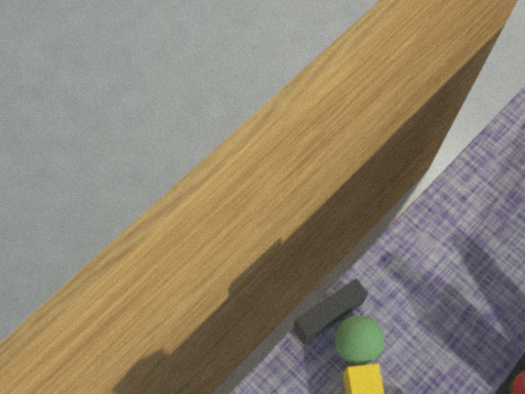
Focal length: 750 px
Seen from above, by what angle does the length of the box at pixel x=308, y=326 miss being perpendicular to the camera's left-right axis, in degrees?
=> 54 degrees.
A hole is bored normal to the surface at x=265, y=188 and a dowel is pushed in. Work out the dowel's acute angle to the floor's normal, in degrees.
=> 90 degrees.
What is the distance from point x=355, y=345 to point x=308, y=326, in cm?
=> 7.1 cm.
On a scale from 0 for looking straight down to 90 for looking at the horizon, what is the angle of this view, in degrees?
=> 22 degrees.
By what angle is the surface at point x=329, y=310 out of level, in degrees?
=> 0 degrees.
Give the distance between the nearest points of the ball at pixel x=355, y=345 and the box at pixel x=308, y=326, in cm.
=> 0.8 cm.
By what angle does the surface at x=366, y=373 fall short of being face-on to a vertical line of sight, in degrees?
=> 0 degrees.
